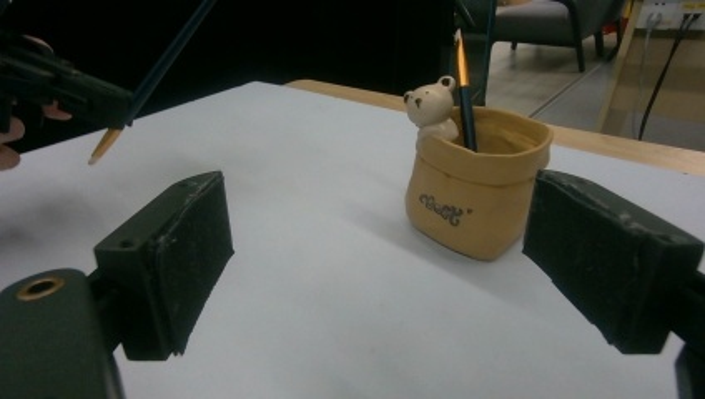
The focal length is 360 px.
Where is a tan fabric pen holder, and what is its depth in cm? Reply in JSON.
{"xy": [471, 187], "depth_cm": 20.7}
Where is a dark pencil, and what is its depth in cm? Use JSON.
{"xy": [471, 123], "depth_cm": 23.9}
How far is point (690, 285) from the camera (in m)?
0.062
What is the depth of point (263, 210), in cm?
30.3
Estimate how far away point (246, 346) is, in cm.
19.5
